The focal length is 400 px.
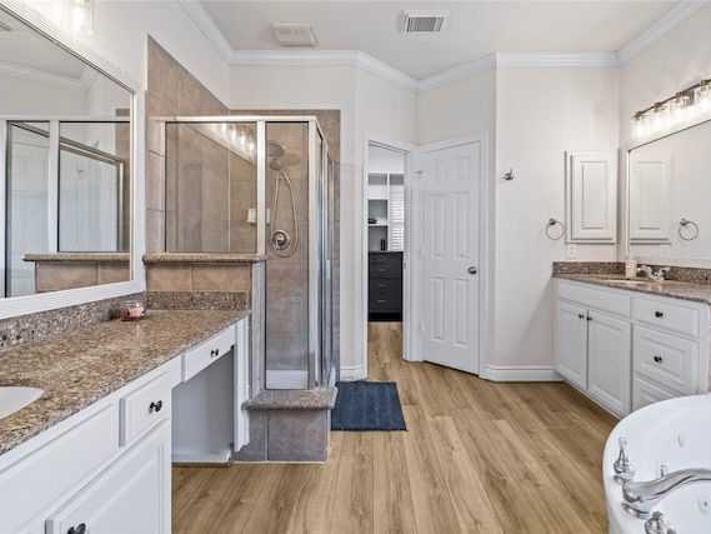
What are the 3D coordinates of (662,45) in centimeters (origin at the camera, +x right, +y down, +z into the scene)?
(213, -153, 266)

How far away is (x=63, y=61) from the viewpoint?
4.88 feet

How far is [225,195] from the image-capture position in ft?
7.88

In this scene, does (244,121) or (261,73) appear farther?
(261,73)

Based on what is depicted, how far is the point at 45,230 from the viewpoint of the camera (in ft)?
4.63

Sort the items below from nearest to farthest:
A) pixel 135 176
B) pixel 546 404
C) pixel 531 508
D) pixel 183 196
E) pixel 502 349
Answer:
pixel 531 508 < pixel 135 176 < pixel 183 196 < pixel 546 404 < pixel 502 349

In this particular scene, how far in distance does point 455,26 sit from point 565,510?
2.94m

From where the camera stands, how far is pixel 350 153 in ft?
10.6

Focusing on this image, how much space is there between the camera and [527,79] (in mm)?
3139

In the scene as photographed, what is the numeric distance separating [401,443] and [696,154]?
2489 millimetres

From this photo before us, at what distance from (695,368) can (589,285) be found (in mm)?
978

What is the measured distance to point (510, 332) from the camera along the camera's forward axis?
3185mm

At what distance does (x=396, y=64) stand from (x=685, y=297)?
268 cm

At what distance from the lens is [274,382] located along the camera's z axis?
222 centimetres

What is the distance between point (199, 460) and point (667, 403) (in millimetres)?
2068

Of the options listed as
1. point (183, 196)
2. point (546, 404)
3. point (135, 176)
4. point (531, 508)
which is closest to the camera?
point (531, 508)

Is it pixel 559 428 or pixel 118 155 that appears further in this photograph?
pixel 559 428

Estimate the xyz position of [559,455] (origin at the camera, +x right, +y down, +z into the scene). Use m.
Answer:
(1.07, 0.99, 2.03)

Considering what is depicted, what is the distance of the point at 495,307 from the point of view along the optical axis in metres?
3.19

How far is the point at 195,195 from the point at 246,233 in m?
0.40

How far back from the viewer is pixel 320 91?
325cm

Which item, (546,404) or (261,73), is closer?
(546,404)

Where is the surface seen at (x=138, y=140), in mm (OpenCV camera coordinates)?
(-1046, -609, 1949)
